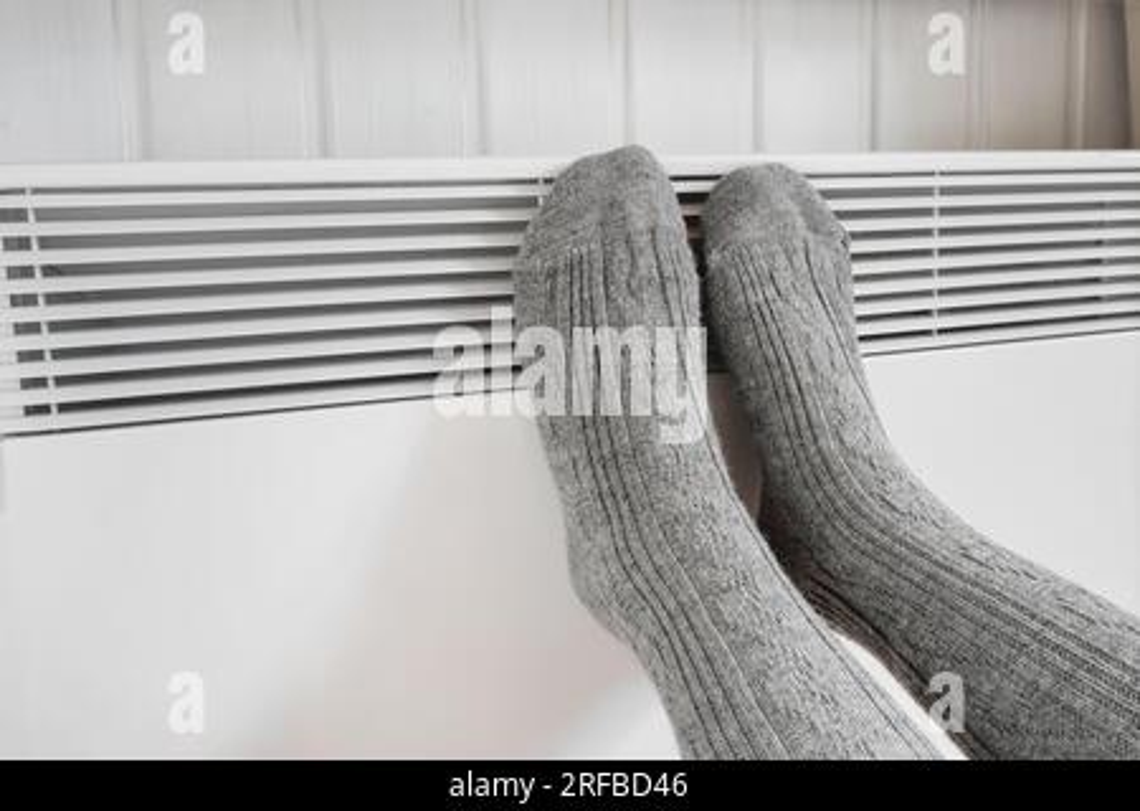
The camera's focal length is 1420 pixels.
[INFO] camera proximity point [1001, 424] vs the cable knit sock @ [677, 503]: The cable knit sock @ [677, 503].
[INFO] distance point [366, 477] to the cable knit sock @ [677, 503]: 0.18 meters.
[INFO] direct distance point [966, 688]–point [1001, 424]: 0.28 meters.
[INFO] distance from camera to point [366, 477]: 0.79 meters.
